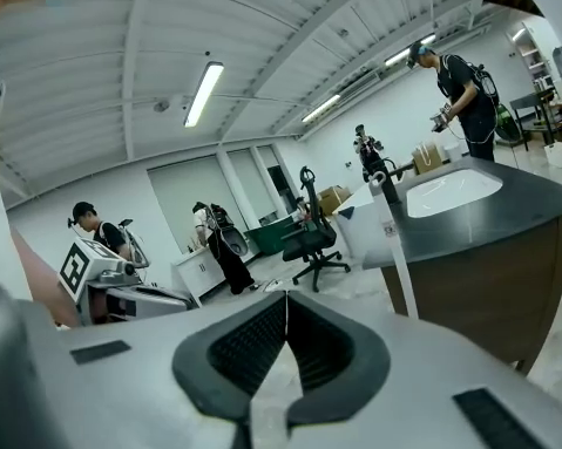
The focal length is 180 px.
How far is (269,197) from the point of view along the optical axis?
4622 millimetres

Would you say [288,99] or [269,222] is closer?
[288,99]

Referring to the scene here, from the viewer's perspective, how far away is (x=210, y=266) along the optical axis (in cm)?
277.1

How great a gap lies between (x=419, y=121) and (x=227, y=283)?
18.116 feet

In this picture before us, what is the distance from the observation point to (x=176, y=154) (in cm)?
307.3

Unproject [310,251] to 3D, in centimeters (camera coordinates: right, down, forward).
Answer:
(26.6, 24.9, 161.3)

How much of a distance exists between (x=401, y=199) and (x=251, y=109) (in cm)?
347.6

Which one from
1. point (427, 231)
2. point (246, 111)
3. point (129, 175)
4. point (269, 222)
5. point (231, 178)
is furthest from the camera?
point (269, 222)

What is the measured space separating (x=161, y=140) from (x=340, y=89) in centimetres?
410.4

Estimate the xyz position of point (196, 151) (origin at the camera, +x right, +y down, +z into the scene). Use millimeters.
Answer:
(-1794, -1488, 3349)

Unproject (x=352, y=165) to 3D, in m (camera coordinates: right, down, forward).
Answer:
(2.080, -1.676, 4.722)

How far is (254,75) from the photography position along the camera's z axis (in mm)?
2159

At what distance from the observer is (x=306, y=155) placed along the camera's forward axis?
527.1 centimetres

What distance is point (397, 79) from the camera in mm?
2983

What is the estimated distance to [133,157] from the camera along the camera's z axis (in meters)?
2.331

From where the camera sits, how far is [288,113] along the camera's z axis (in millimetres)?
3860

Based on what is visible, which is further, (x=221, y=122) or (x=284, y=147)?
(x=284, y=147)

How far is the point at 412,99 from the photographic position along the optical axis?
118.05 inches

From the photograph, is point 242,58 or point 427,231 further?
point 242,58

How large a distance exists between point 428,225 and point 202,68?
8.759 feet

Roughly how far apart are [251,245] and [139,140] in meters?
2.885

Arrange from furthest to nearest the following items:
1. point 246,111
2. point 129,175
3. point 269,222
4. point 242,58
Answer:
point 269,222
point 246,111
point 129,175
point 242,58

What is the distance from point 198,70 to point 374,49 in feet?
10.072
